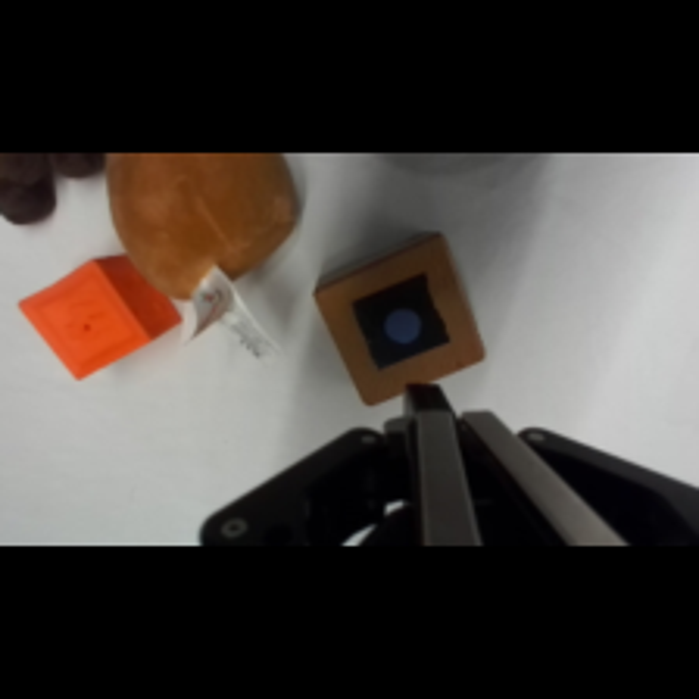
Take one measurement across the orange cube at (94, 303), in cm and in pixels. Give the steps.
Physical size ≈ 5.6 cm
Opposite edges: (75, 269), (125, 355)
Size in the image = sqrt((125 - 75)^2 + (355 - 269)^2) = 99 px
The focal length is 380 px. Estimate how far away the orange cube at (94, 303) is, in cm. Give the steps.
Depth = focal length * physical size / size in the image = 380 * 5.6 / 99 = 21.5 cm
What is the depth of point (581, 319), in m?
0.286
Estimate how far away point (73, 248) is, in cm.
26.1
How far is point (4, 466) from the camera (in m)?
0.312
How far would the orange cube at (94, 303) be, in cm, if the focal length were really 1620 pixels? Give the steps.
Depth = focal length * physical size / size in the image = 1620 * 5.6 / 99 = 91.6 cm
